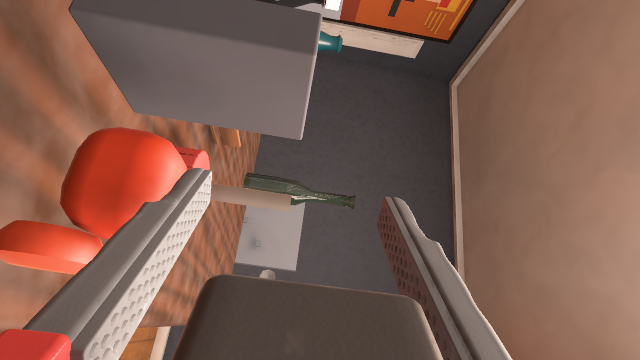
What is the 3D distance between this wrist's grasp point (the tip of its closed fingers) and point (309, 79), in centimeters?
6.8

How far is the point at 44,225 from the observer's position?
15.4 centimetres

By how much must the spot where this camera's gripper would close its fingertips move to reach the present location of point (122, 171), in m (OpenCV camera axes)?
(-0.079, -0.013, -0.007)

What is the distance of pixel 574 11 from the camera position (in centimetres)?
264.9

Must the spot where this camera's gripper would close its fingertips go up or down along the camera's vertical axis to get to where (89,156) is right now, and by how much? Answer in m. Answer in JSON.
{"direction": "up", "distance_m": 0.020}

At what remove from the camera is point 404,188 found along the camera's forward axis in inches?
156.25

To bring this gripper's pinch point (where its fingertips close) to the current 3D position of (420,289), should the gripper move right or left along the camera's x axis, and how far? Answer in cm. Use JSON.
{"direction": "right", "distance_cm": 4.3}

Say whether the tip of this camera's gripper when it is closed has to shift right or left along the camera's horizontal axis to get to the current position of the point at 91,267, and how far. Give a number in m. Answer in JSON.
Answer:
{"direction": "left", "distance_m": 0.047}

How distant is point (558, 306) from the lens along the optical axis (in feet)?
7.75

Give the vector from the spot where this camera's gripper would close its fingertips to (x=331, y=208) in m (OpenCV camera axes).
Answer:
(0.134, 0.296, 3.599)

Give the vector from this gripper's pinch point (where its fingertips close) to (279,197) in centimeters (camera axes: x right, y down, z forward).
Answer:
(-4.6, 1.5, 32.6)

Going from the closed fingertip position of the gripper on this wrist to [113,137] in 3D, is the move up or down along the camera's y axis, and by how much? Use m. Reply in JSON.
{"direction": "up", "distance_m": 0.029}

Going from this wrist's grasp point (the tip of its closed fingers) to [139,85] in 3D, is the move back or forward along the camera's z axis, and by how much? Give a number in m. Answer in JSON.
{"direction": "forward", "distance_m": 0.048}

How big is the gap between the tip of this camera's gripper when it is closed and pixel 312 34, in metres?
0.08

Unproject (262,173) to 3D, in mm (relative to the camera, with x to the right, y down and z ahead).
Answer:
(-623, -70, 3812)

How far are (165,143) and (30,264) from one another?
7.6 cm

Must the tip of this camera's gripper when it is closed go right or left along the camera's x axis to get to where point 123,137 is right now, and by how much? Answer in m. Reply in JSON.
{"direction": "left", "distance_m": 0.083}

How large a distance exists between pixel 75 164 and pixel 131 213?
0.117 ft

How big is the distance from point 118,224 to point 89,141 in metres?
0.04

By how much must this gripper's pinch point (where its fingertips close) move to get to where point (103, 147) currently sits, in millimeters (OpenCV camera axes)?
(-90, -24, -4)
